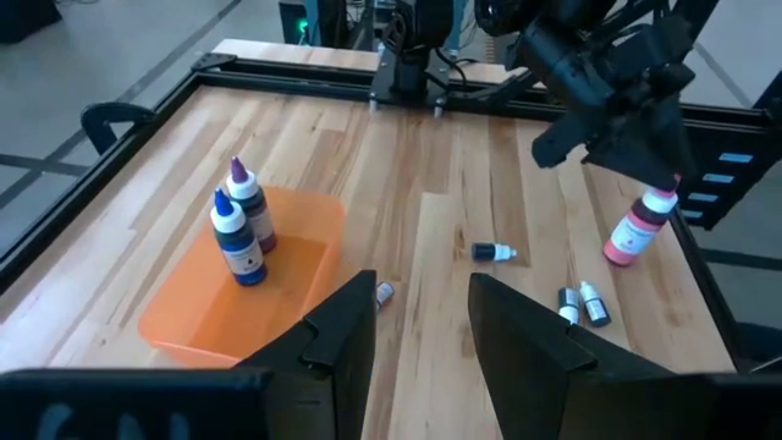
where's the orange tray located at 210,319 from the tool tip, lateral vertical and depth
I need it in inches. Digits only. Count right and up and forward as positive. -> (-7.6, -6.6, 9.4)
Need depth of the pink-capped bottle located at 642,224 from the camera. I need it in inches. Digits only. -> 16.1
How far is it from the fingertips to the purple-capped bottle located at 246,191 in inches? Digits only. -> 12.5
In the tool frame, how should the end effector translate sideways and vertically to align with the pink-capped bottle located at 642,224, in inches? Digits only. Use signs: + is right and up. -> (9.7, -3.3)
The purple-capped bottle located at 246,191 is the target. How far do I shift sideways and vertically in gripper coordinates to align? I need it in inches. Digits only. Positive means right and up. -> (-6.1, -1.8)
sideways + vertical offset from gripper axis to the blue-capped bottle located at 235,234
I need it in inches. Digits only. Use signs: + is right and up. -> (-6.1, -3.0)
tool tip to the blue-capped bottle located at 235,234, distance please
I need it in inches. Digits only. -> 11.6
